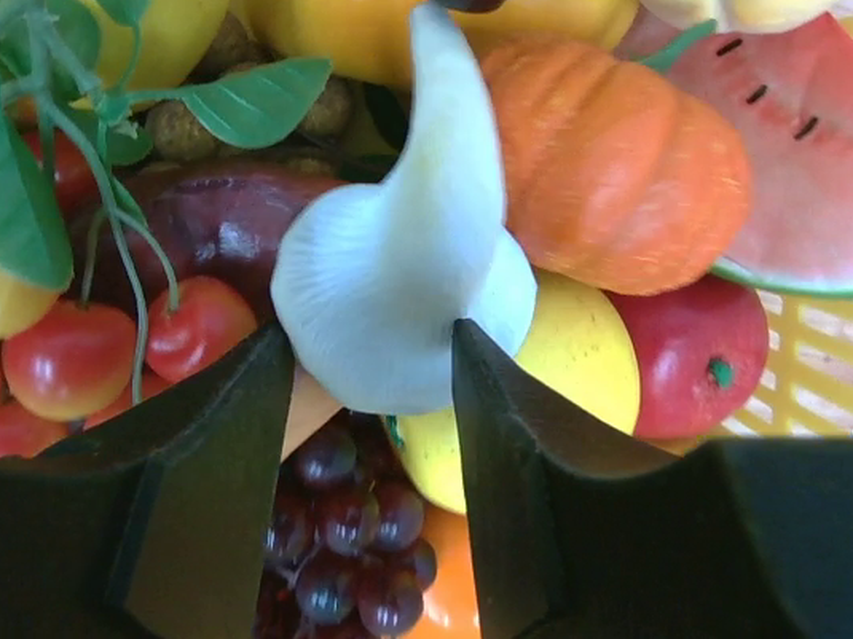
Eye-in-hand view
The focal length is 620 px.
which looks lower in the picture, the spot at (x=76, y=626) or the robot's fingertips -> the spot at (x=76, y=626)
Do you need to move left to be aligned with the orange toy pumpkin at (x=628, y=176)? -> nope
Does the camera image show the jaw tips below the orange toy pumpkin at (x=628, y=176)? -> yep
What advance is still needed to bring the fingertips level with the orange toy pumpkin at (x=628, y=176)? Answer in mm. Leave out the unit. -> 19
